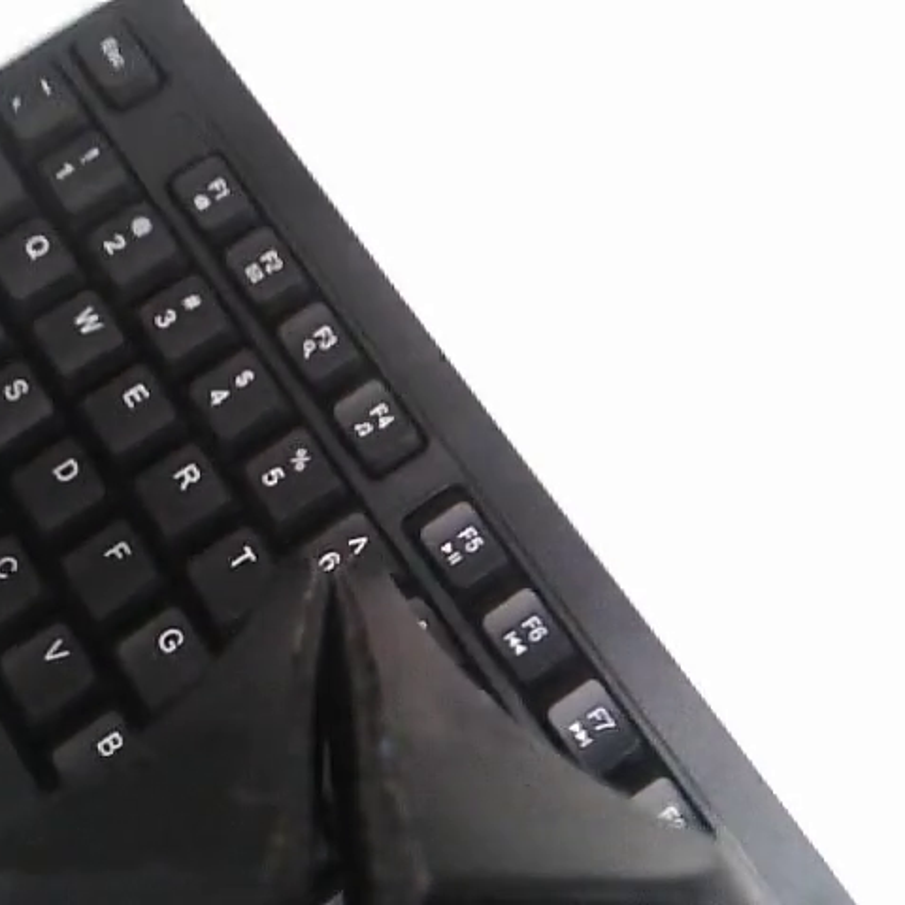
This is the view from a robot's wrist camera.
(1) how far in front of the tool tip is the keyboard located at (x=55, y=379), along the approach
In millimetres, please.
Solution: 71 millimetres
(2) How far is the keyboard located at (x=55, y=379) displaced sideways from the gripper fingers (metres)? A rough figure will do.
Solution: 0.05 metres left
